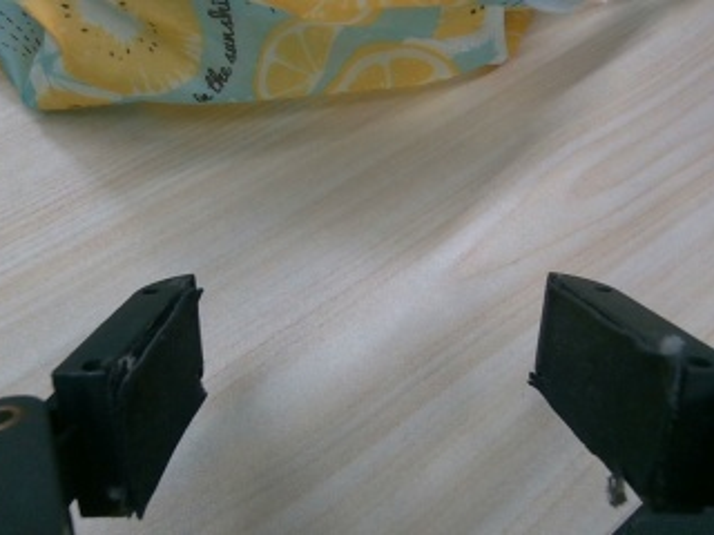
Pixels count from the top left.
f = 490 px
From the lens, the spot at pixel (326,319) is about 13.1 cm away.
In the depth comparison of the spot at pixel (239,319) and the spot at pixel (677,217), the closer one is the spot at pixel (239,319).
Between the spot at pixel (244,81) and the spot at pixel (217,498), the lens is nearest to the spot at pixel (217,498).
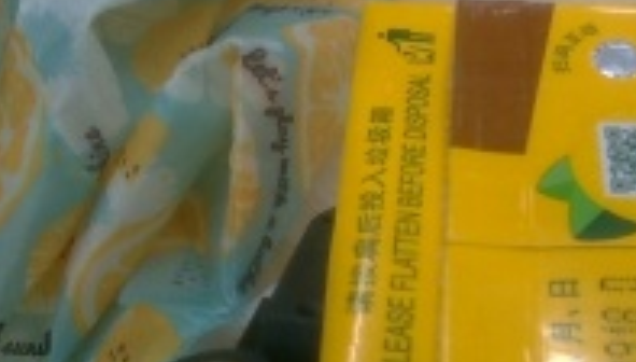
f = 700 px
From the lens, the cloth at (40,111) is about 15.8 cm away.
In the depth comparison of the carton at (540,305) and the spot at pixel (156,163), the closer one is the carton at (540,305).
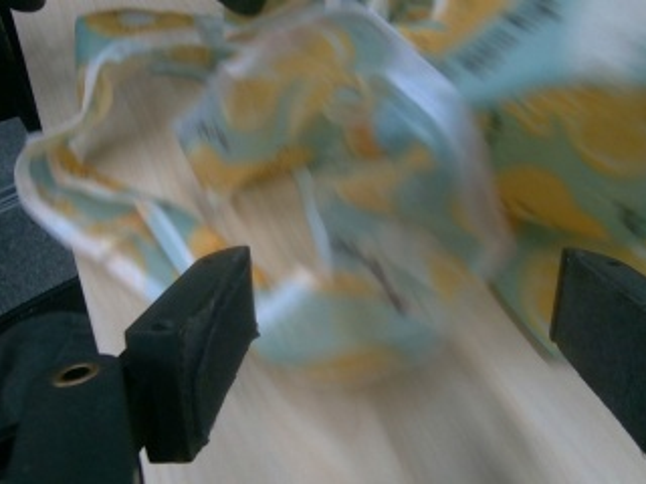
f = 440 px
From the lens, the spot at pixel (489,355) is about 13.9 cm away.
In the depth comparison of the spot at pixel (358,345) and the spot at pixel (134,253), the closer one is the spot at pixel (358,345).
